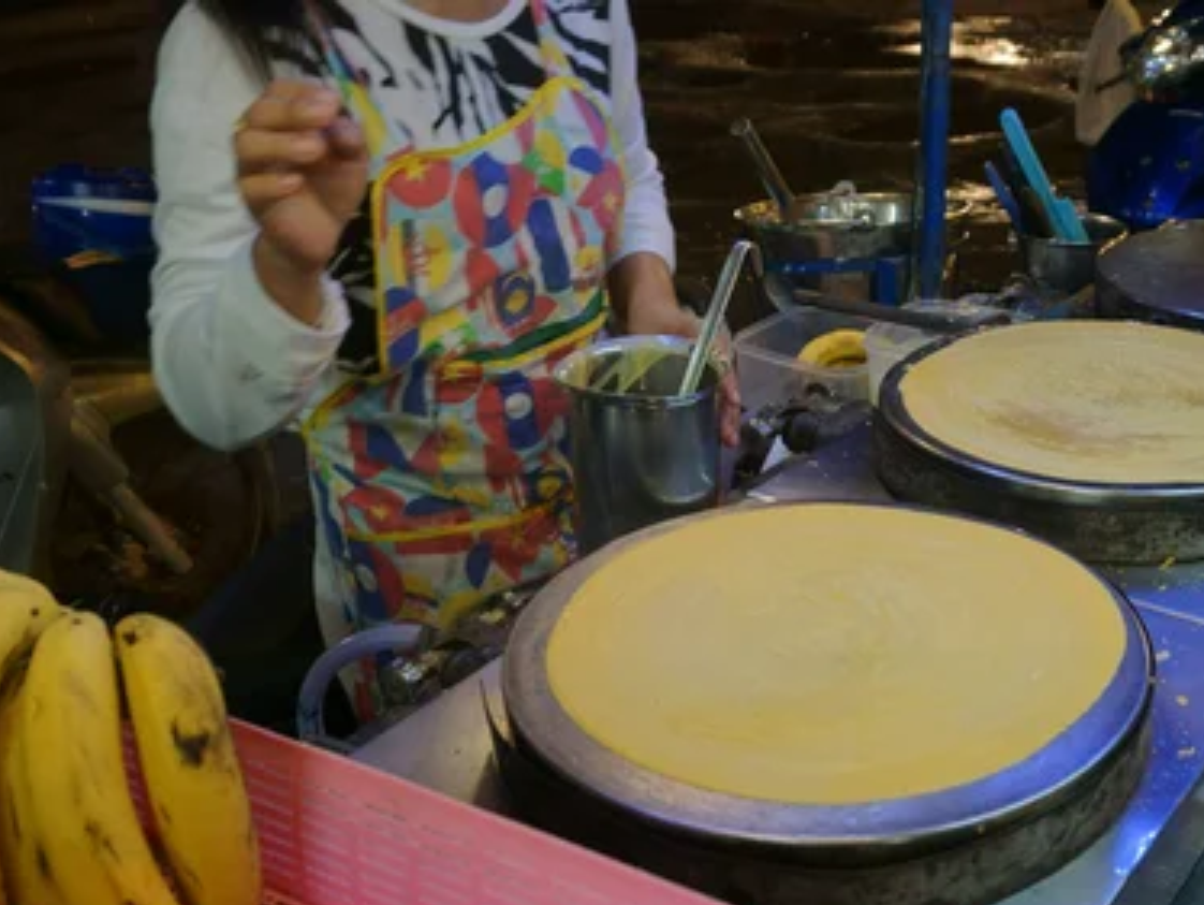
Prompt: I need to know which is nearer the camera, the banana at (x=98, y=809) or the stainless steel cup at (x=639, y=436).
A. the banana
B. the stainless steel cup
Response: A.

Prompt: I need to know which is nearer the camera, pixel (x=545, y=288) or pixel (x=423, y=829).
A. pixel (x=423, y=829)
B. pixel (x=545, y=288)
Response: A.

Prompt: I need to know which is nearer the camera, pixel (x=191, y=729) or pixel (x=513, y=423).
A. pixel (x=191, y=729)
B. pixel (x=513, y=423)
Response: A.

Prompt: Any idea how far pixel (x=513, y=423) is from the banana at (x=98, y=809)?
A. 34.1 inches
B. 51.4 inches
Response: A.

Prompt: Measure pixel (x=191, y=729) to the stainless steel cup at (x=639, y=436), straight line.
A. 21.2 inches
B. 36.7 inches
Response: A.

